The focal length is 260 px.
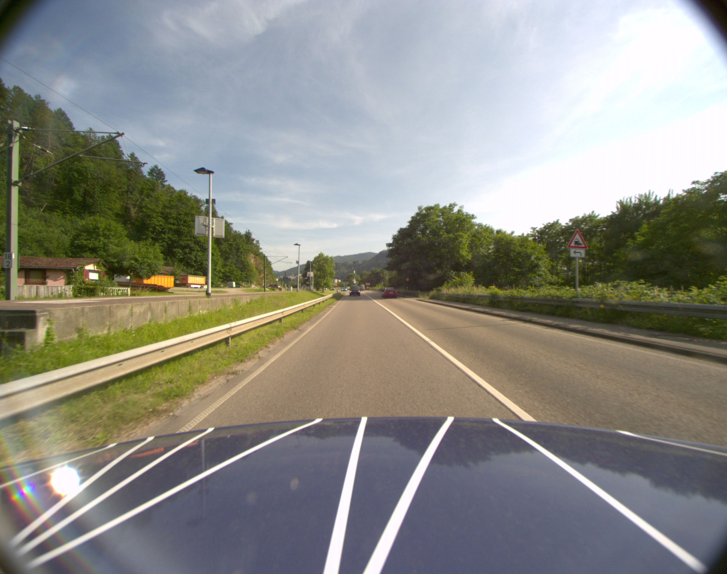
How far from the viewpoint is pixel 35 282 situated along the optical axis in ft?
60.0

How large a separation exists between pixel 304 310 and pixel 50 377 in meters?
11.8

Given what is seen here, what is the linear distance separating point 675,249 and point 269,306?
36.0 m

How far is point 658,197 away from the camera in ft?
149

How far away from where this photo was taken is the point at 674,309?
24.7 ft

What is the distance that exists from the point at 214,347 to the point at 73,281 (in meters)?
23.4

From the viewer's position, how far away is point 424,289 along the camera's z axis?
37773 millimetres

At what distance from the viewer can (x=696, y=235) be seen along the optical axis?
24.2m

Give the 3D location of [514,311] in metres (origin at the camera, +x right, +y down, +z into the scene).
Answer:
(7.54, 1.10, 12.89)

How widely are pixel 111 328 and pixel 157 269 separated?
25094 mm

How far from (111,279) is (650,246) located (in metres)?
54.4

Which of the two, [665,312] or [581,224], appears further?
[581,224]

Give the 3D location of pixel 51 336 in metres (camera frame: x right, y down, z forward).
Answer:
(-4.97, 0.74, 4.05)

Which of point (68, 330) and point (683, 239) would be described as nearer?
point (68, 330)

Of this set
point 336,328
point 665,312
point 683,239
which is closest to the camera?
point 665,312

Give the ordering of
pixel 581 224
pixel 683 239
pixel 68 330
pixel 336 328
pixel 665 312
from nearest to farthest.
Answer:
1. pixel 68 330
2. pixel 665 312
3. pixel 336 328
4. pixel 683 239
5. pixel 581 224

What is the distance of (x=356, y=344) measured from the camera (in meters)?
7.65

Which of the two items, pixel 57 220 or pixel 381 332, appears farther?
pixel 57 220

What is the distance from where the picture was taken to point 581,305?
9210 mm

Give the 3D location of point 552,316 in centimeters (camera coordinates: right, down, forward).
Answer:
(761, 107, 1038)

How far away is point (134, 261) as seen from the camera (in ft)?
76.5

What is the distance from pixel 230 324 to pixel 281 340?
170 cm

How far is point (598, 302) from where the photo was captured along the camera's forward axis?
825 centimetres
